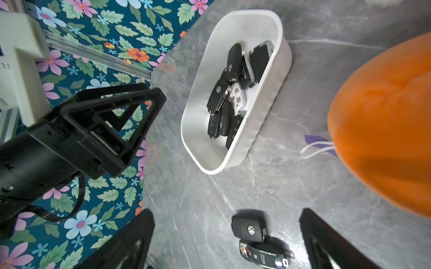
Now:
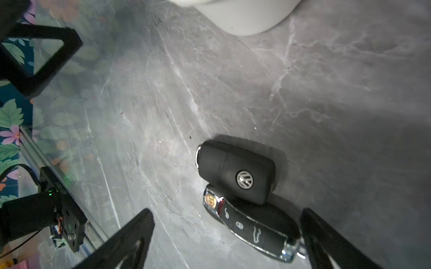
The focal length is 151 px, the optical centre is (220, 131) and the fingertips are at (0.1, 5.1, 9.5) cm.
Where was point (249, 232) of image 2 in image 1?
[260, 258]
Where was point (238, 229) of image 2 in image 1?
[255, 259]
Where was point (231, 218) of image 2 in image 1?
[251, 254]
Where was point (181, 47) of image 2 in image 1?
[214, 173]
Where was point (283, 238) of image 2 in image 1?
[274, 256]
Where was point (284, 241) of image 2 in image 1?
[275, 258]
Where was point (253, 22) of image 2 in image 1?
[239, 159]
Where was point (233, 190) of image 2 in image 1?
[248, 238]
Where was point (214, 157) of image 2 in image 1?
[237, 223]
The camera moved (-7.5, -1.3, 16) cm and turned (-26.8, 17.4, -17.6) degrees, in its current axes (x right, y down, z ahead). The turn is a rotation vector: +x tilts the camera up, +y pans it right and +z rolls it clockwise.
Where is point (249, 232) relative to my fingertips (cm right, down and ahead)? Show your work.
Match in image 1: (260, 258)
Lens distortion: small
Without the rotation = (260, 258) rotated by (26.8, -17.4, 17.6) degrees = (188, 165)
Parallax in y = 165 - 232 = -67 px
Pixels from centre = 165 - 131 = 34 px
Depth = (focal length · move down - pixels from centre · move ahead) / parallax = (151 · (-1.3) - 34 · 16) / (-67) = (-196.3 - 544) / (-67) = -740.3 / (-67) = 11.0 cm
Right of the camera ≈ 2.1 cm
Down from the camera ≈ 6.9 cm
From the fingertips = (right, down, depth) - fingertips = (2.1, 6.9, 11.0) - (0.1, 5.1, 9.5) = (2.0, 1.8, 1.5) cm
Between the fingers? no
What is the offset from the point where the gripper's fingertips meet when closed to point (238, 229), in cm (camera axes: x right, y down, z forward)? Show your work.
Match in image 1: (255, 259)
Lens distortion: small, but non-square pixels can throw off triangulation
Estimated depth ≈ 10.7 cm
Right of the camera ≈ 1.2 cm
Down from the camera ≈ 6.5 cm
From the fingertips = (right, down, depth) - fingertips = (1.2, 6.5, 10.7) - (0.1, 5.1, 9.5) = (1.1, 1.4, 1.2) cm
Between the fingers? maybe
